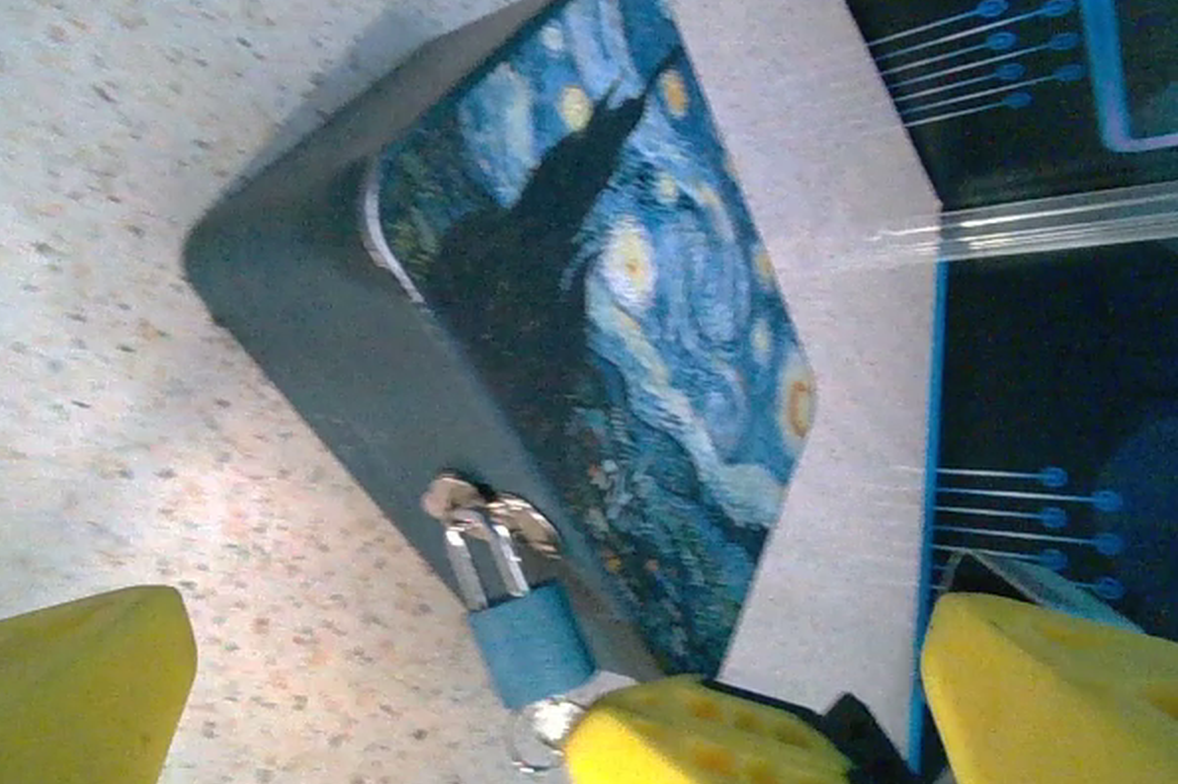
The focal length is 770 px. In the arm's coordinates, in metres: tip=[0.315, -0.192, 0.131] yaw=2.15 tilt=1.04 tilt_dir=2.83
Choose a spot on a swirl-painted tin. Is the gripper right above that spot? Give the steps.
Swirl-painted tin: pixel (584, 289)
Spot straight below the gripper: (119, 538)
Offset right in the image ≈ 0.066 m
Offset up in the image ≈ 0.056 m
Image right, in the arm's axes = (cos(yaw), sin(yaw)) = (cos(2.15), sin(2.15)) = (-0.547, 0.837)
Image up, in the arm's axes = (-sin(yaw), cos(yaw)) = (-0.837, -0.547)
Move = offset right · image right + offset up · image up = 0.066 · (-0.547, 0.837) + 0.056 · (-0.837, -0.547) = (-0.083, 0.025) m
Goal = tip + move = (0.315, -0.192) + (-0.083, 0.025) = (0.232, -0.167) m
Length of the move = √((-0.083)² + 0.025²) = 0.087 m
Lined up (within 0.02 m)? 0.087 ≥ 0.02, so no
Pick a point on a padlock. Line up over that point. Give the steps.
Padlock: pixel (520, 634)
Spot straight below the gripper: (119, 538)
Offset right in the image ≈ 0.063 m
Offset up in the image ≈ -0.023 m
Image right, in the arm's axes = (cos(yaw), sin(yaw)) = (cos(2.15), sin(2.15)) = (-0.547, 0.837)
Image up, in the arm's axes = (-sin(yaw), cos(yaw)) = (-0.837, -0.547)
Move = offset right · image right + offset up · image up = 0.063 · (-0.547, 0.837) + (-0.023) · (-0.837, -0.547) = (-0.015, 0.065) m
Goal = tip + move = (0.315, -0.192) + (-0.015, 0.065) = (0.300, -0.127) m
Length of the move = √((-0.015)² + 0.065²) = 0.067 m
Lined up to begin with (within 0.02 m)? 0.067 ≥ 0.02, so no
